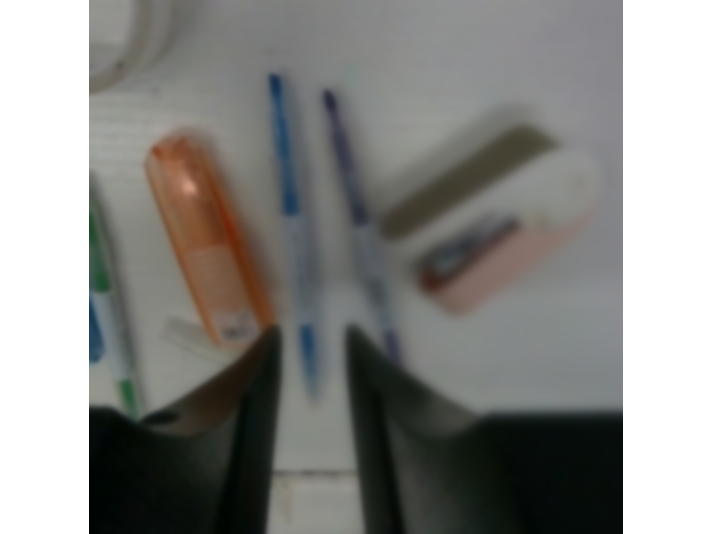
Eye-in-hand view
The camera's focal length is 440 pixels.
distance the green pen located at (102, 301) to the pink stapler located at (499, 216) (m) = 0.15
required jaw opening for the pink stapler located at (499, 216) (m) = 0.05
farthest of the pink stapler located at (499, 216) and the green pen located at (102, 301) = green pen
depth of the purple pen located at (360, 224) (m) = 0.15
